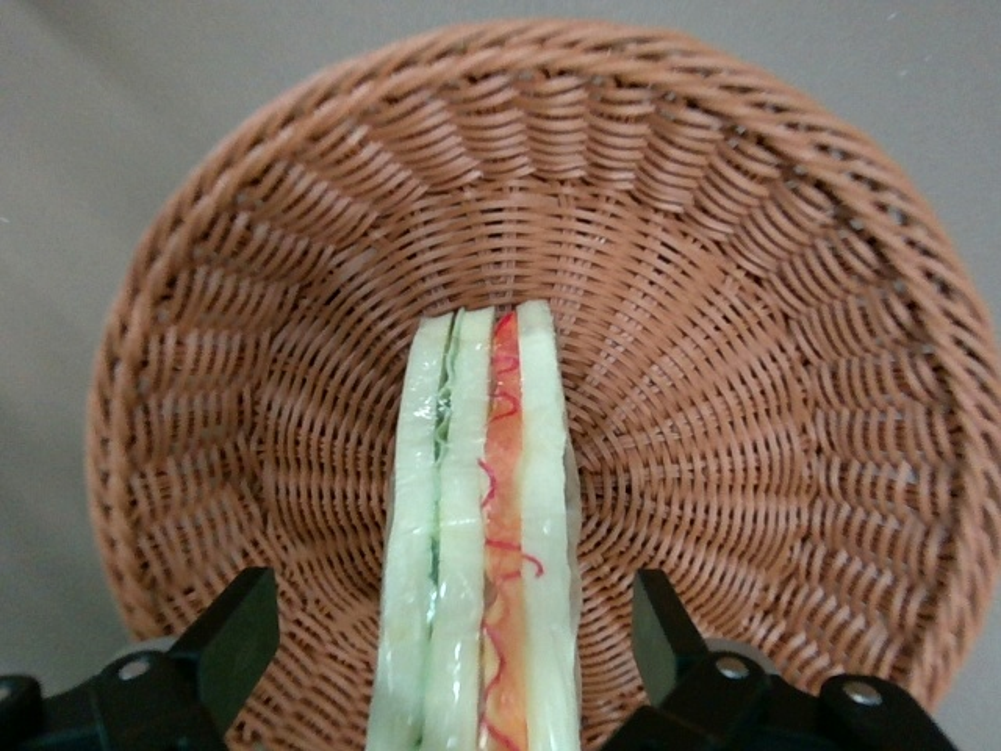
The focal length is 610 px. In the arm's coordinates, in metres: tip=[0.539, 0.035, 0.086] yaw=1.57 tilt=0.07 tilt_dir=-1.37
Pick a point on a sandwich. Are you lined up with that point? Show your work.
Sandwich: pixel (477, 531)
Spot straight below the gripper: (459, 577)
Gap right in the image ≈ 0.005 m
Gap up in the image ≈ 0.014 m
Image right, in the arm's axes = (cos(yaw), sin(yaw)) = (cos(1.57), sin(1.57)) = (0.001, 1.000)
Image up, in the arm's axes = (-sin(yaw), cos(yaw)) = (-1.000, 0.001)
Move = gap right * image right + gap up * image up = 0.005 * (0.001, 1.000) + 0.014 * (-1.000, 0.001) = (-0.014, 0.005) m
New position = tip + move = (0.539, 0.035) + (-0.014, 0.005) = (0.525, 0.040) m
Length of the move = sqrt((-0.014)^2 + 0.005^2) = 0.015 m
Lined up (within 0.02 m)? 0.015 < 0.02, so yes
